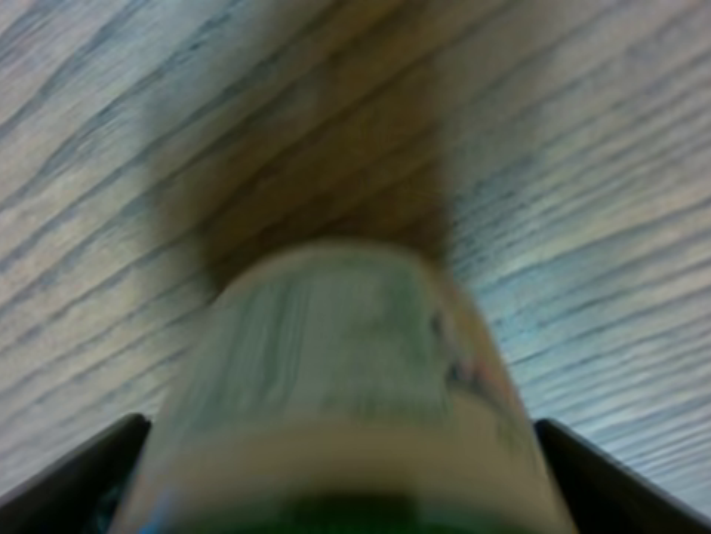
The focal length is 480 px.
The depth of the small jar seen at (328, 349) is 76 mm.
Of the two, point (525, 117) and point (150, 499), the one nearest the camera is point (150, 499).
For point (593, 405) versus point (14, 101), closer to the camera is point (14, 101).
